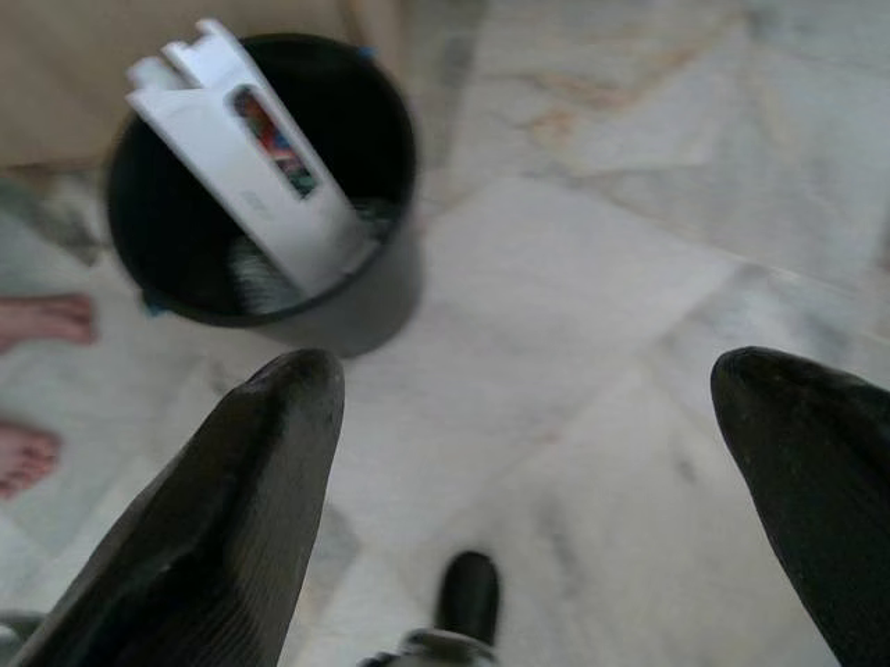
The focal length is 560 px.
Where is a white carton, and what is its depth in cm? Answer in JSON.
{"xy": [252, 167], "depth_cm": 58.9}
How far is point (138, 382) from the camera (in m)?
0.795
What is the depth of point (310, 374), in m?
0.085
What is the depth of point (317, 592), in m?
0.677
